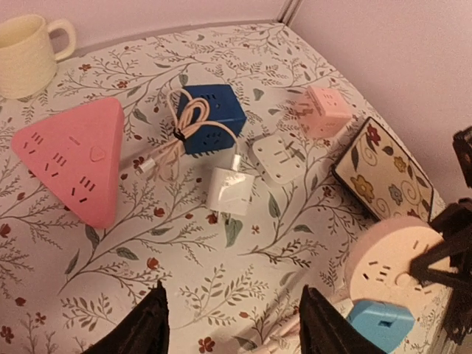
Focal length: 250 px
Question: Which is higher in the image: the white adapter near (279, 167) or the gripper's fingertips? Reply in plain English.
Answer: The white adapter near (279, 167) is higher in the image.

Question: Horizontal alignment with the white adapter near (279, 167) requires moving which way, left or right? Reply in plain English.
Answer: Right, that's it.

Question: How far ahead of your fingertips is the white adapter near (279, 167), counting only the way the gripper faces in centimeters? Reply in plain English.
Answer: 21.4 centimeters in the pointing direction.

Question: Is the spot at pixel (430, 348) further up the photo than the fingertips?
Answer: No.

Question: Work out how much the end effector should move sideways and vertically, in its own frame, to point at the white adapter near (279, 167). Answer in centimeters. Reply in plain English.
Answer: The gripper should go 5.4 centimeters to the right and 3.6 centimeters down.

